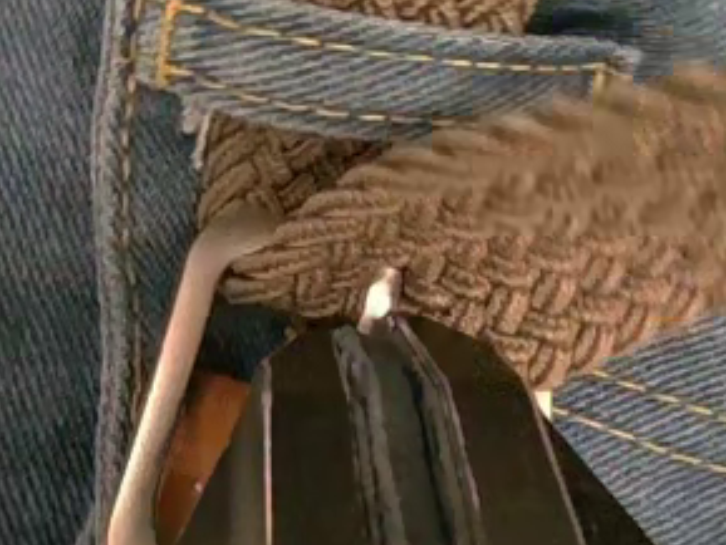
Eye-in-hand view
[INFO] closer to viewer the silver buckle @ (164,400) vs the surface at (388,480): surface at (388,480)
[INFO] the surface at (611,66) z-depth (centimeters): 10
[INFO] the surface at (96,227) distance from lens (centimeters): 10
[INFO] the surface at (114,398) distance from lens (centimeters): 10
